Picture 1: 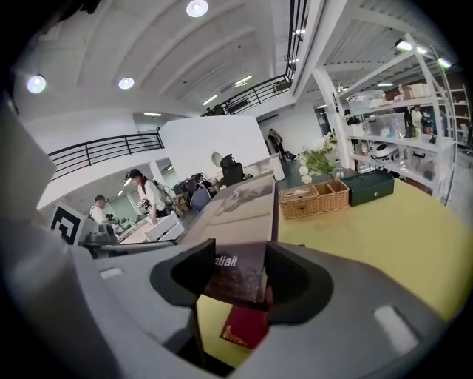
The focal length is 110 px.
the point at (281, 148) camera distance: 4.9 meters
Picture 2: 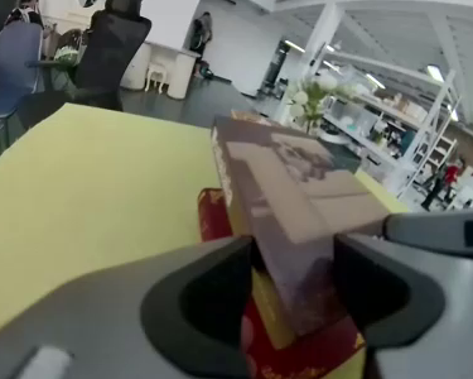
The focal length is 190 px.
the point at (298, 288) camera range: 0.1 meters
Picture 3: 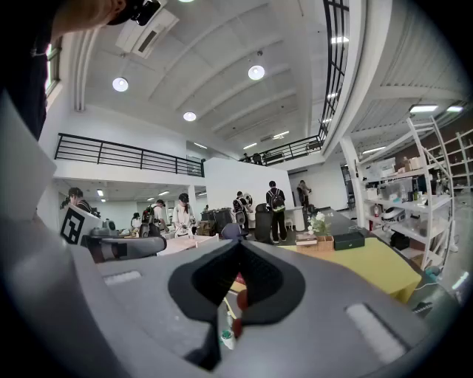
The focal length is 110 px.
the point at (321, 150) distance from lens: 4.1 meters
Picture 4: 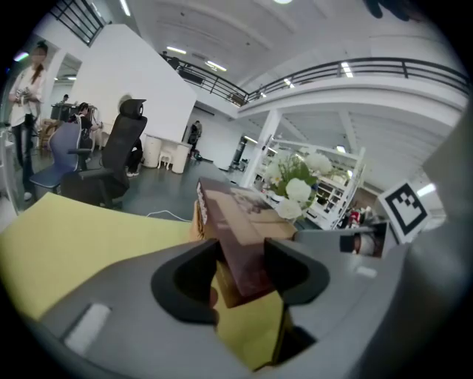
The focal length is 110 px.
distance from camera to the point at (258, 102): 2.9 meters
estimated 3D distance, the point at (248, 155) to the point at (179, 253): 6.1 meters
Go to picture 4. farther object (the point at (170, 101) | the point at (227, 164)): the point at (227, 164)
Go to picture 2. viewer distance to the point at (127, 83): 2.4 meters
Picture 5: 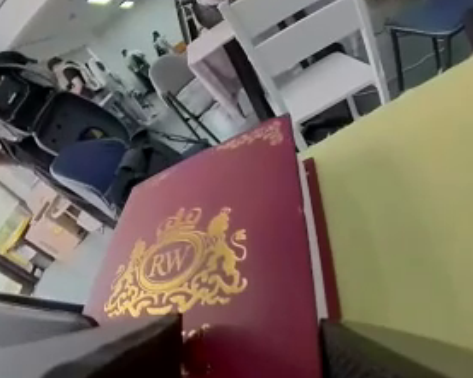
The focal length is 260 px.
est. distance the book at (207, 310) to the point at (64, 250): 3.3 meters
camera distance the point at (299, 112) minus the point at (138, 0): -3.8 meters
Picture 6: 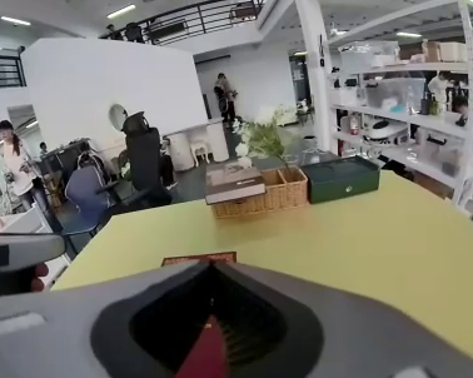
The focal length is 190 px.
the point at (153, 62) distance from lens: 2.8 meters
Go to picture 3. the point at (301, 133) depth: 6.9 meters
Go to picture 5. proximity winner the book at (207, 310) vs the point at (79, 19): the book at (207, 310)
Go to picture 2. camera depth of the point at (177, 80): 2.6 meters
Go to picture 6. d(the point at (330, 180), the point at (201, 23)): 5.5 meters
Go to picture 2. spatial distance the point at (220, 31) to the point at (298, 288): 5.9 meters
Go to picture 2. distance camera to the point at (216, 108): 3.2 meters
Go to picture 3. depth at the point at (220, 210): 4.3 meters
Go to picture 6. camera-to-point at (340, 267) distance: 0.4 meters
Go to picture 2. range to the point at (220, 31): 4.1 meters
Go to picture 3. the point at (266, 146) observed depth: 8.0 meters
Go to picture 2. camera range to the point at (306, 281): 0.1 meters
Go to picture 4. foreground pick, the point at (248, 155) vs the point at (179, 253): the point at (179, 253)
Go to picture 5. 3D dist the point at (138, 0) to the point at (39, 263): 5.3 meters
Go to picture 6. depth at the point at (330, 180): 0.6 meters
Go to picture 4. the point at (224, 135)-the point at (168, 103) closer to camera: the point at (168, 103)
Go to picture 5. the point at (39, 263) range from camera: 2.7 meters
